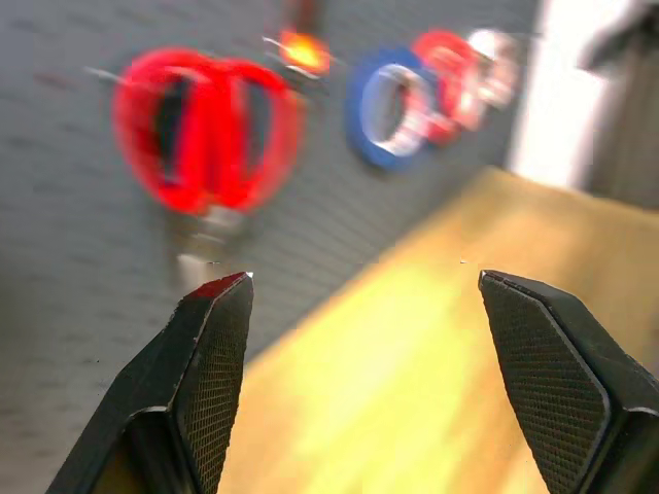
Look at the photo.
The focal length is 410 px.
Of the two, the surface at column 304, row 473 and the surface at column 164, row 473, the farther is the surface at column 304, row 473.
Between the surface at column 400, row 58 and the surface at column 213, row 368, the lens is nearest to the surface at column 213, row 368.
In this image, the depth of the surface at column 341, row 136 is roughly 37 cm.
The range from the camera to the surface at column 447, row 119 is 48 cm.
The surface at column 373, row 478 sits 30 cm from the camera.
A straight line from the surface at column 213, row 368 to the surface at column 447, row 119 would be 47 cm long.
